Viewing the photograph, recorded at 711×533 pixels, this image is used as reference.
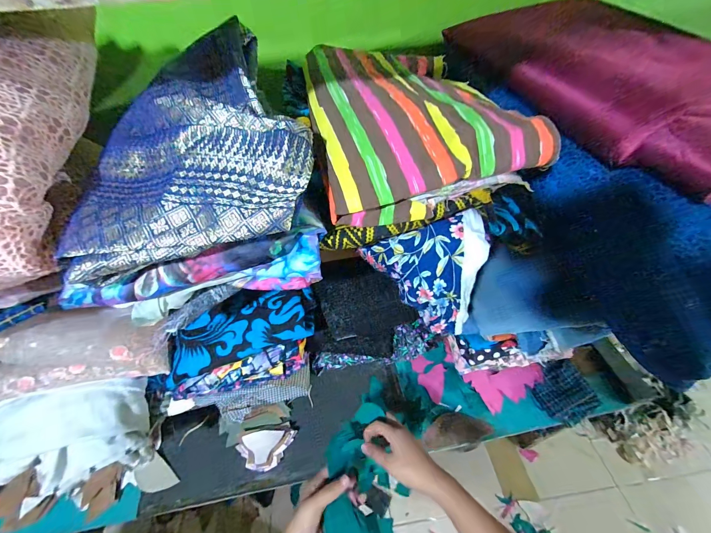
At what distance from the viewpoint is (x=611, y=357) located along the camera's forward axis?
4.242ft

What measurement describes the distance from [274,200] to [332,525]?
0.43m

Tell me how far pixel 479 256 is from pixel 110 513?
79.6cm

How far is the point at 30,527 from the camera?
551 mm

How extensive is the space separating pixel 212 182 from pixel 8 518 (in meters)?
0.84

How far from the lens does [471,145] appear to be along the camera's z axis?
0.23 metres

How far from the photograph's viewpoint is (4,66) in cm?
22.4

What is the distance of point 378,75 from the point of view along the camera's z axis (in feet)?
1.03

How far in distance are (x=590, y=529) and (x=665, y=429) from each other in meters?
0.52

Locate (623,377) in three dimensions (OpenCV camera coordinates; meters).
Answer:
(1.147, 0.475, 1.276)

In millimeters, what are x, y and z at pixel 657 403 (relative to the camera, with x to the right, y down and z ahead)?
(1199, 546, 1186)

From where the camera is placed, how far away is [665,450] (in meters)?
1.15

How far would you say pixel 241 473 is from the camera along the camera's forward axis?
0.60 m

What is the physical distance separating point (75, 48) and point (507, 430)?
892mm

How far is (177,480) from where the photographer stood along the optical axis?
0.59m

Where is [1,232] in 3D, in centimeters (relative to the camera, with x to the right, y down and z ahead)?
(-22.6, -2.2, 19.1)

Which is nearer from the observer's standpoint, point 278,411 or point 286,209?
point 286,209

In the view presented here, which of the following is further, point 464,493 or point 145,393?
point 145,393

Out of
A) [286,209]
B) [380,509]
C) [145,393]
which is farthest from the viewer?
[380,509]

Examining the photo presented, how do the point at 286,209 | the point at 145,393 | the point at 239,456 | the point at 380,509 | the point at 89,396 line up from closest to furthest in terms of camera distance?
the point at 286,209 → the point at 89,396 → the point at 145,393 → the point at 239,456 → the point at 380,509

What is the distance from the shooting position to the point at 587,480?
1098 millimetres

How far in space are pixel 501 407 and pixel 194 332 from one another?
25.29 inches
